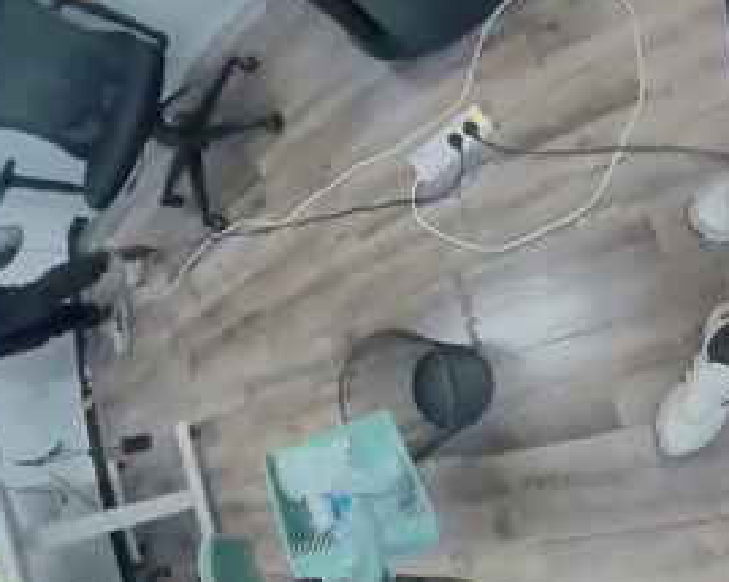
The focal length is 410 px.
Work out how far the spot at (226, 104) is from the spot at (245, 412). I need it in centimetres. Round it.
119 centimetres
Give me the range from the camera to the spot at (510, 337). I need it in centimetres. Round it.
83 centimetres
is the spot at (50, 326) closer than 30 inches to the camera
nope
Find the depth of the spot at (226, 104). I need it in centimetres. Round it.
156 centimetres
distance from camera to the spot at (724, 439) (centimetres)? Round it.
56 centimetres
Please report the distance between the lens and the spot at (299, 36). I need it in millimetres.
1354 millimetres
